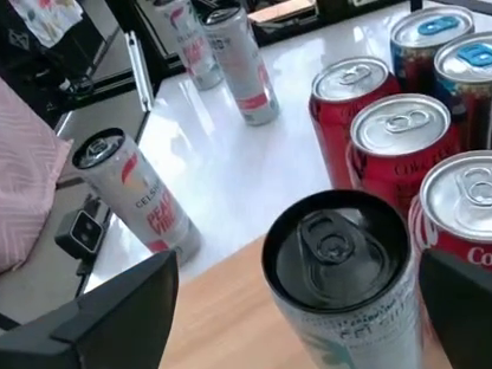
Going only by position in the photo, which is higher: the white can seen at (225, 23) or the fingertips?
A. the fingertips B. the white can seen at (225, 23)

B

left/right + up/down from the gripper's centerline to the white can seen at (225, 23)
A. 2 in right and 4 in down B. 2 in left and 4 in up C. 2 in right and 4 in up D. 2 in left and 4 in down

B

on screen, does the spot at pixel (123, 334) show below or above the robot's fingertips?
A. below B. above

A

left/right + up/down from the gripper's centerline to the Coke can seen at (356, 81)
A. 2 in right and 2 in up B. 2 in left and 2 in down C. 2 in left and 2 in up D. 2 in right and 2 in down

A

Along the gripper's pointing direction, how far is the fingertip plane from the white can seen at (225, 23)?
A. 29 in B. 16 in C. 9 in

B

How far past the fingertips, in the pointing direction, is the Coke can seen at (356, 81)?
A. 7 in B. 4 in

A

